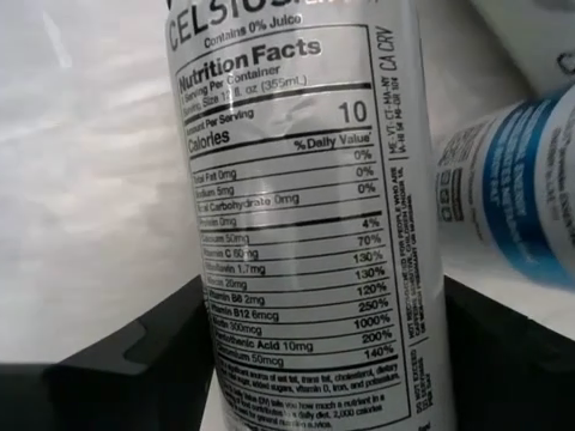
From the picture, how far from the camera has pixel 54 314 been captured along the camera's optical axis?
0.118 meters

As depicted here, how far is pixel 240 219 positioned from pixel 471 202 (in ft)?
0.256

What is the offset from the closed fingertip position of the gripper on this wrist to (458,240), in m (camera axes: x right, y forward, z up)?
(0.048, 0.016, 0.012)

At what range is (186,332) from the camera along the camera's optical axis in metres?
0.071

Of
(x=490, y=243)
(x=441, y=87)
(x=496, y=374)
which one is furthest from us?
(x=441, y=87)

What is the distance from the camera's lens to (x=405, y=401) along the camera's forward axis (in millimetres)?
71

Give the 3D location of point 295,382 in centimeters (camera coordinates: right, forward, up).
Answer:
(0.1, 7.0, -3.0)

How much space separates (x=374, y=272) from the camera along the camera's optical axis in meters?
0.068

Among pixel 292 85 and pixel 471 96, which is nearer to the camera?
pixel 292 85

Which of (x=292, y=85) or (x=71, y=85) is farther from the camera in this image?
(x=71, y=85)

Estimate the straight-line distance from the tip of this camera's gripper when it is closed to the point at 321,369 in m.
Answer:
0.041

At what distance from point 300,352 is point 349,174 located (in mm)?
33

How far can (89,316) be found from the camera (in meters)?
0.120

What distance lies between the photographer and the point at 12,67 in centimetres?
11.4

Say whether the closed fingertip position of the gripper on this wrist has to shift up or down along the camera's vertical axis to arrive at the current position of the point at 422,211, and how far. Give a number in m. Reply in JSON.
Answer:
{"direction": "up", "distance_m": 0.021}

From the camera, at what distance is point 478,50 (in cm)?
14.9

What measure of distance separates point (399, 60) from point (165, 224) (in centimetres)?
8.6

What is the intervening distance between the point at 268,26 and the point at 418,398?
7.1cm

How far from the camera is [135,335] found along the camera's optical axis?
6.7 centimetres

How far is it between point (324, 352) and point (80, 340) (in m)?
0.089

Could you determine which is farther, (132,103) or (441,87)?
(441,87)

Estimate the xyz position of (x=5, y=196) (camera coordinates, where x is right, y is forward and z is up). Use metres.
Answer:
(-0.086, 0.114, 0.006)

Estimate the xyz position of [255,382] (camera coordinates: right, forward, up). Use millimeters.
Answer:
(-6, 73, -32)

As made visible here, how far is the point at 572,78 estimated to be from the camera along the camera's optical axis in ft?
0.398

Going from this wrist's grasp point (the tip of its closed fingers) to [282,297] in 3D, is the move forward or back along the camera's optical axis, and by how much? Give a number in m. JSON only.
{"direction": "back", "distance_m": 0.041}

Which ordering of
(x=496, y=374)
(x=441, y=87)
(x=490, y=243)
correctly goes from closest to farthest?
1. (x=496, y=374)
2. (x=490, y=243)
3. (x=441, y=87)

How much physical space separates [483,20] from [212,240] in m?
0.139
